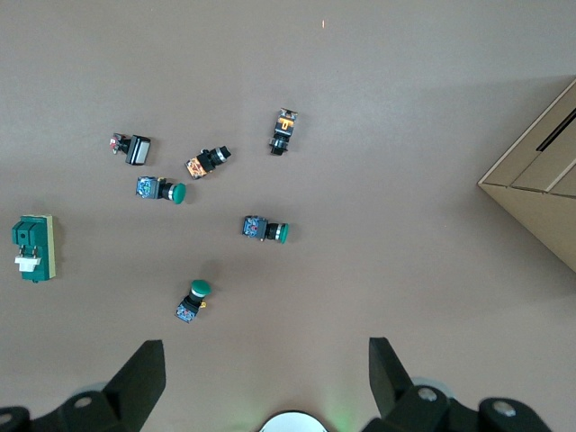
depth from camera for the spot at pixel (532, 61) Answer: 585 mm
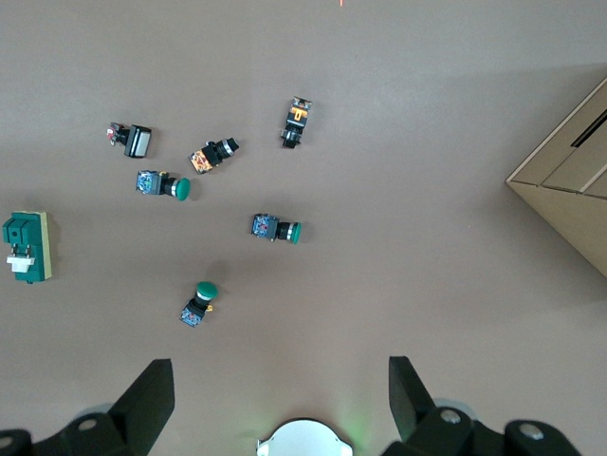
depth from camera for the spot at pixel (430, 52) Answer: 565 mm
